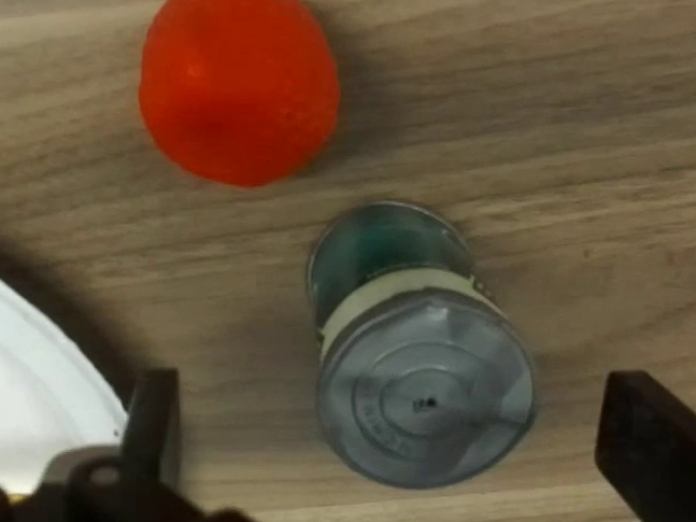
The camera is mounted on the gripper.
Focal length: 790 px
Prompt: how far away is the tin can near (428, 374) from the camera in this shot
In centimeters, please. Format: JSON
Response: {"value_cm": 15.8}

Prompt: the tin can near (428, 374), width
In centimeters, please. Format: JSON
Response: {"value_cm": 3.8}

